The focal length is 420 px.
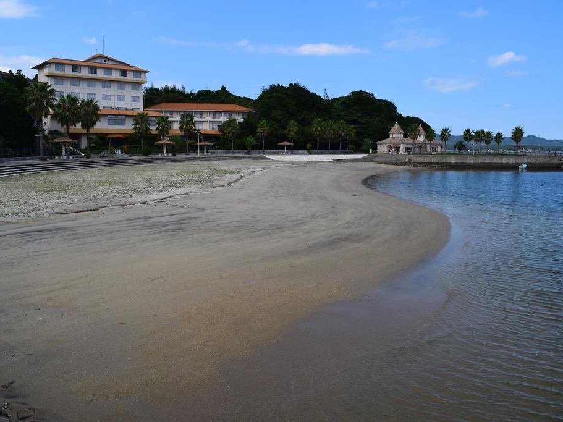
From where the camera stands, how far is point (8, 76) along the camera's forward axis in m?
67.5

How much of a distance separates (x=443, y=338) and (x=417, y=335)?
0.42m

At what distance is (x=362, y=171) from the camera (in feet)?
190

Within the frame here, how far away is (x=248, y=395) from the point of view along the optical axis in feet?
17.0

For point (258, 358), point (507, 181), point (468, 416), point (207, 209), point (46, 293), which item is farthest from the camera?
point (507, 181)

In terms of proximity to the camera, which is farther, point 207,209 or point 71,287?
point 207,209

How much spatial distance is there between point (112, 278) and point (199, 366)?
396 cm

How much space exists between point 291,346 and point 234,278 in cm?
311

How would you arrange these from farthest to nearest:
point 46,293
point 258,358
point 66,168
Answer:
point 66,168
point 46,293
point 258,358

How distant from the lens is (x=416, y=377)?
5870 mm

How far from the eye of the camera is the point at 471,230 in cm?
1787

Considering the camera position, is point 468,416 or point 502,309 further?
point 502,309

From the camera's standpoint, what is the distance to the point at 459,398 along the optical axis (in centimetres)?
542

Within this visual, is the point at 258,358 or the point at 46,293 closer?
the point at 258,358

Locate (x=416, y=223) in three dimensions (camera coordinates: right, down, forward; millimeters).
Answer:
(5752, 556, 18040)

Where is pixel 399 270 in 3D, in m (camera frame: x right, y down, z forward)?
(3.11, 1.57, 11.14)

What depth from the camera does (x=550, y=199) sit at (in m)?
33.0

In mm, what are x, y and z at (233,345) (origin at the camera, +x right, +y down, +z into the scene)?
(-724, 2018, 6376)

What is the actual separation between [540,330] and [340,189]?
23.7m

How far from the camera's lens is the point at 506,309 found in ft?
28.2

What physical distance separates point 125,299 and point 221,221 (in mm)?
7822

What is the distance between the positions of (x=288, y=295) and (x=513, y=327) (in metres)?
4.23

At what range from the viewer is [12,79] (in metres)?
66.6
